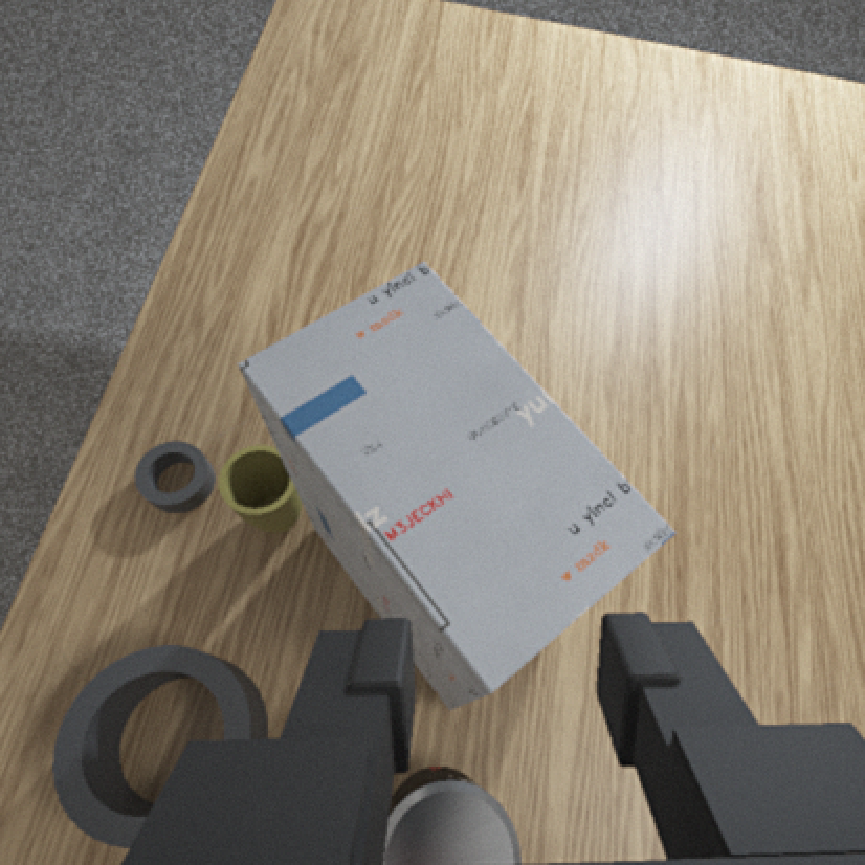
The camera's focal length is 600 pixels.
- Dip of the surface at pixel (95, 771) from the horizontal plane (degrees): 90 deg
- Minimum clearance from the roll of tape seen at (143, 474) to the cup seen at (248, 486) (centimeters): 3 centimetres
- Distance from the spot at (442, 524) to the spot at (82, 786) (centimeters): 27 centimetres
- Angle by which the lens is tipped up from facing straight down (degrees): 27 deg
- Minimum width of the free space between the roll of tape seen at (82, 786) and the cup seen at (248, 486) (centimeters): 8 centimetres
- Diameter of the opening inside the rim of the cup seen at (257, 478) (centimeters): 4 centimetres
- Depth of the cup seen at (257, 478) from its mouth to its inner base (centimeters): 6 centimetres
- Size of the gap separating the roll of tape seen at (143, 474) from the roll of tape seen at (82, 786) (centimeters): 10 centimetres
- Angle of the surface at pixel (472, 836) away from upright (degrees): 90 deg
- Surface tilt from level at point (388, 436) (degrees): 0 deg
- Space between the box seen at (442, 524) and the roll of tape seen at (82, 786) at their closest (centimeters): 9 centimetres
